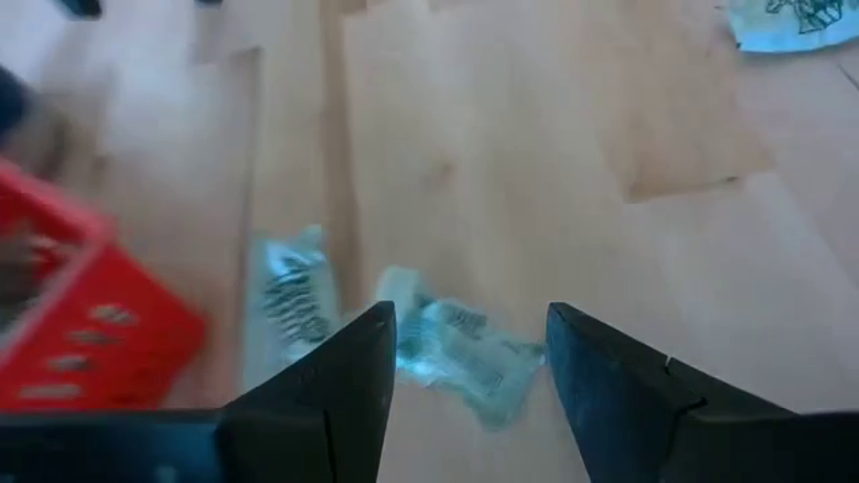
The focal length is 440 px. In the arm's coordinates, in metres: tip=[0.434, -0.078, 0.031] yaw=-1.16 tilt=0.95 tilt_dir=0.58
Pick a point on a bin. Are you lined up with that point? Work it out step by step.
Bin: pixel (81, 334)
Going straight down, the gripper lands at: (479, 337)
Error right in the image ≈ -0.090 m
Error up in the image ≈ -0.007 m
Image right, in the arm's axes = (cos(yaw), sin(yaw)) = (cos(-1.16), sin(-1.16)) = (0.399, -0.917)
Image up, in the arm's axes = (-sin(yaw), cos(yaw)) = (0.917, 0.399)
Move = error right × image right + error up × image up = -0.090 × (0.399, -0.917) + (-0.007) × (0.917, 0.399) = (-0.042, 0.080) m
New position = tip + move = (0.434, -0.078) + (-0.042, 0.080) = (0.392, 0.002) m
Length of the move = √((-0.042)² + 0.080²) = 0.090 m
Lined up (within 0.02 m)? 0.090 ≥ 0.02, so no
